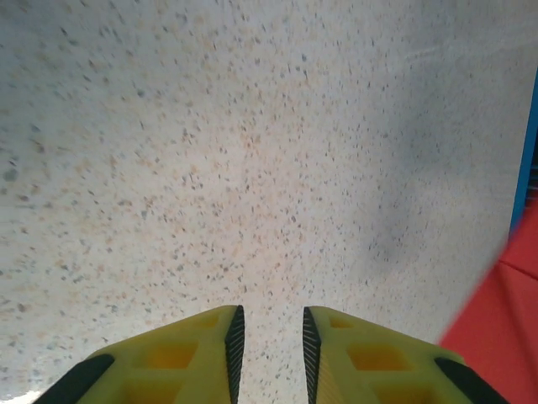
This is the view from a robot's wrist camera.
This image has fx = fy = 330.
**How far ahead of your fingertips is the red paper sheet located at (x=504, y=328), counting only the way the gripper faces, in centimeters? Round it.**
Roughly 7 cm

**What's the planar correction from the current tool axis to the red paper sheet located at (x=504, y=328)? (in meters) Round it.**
Right by 0.14 m / down by 0.08 m

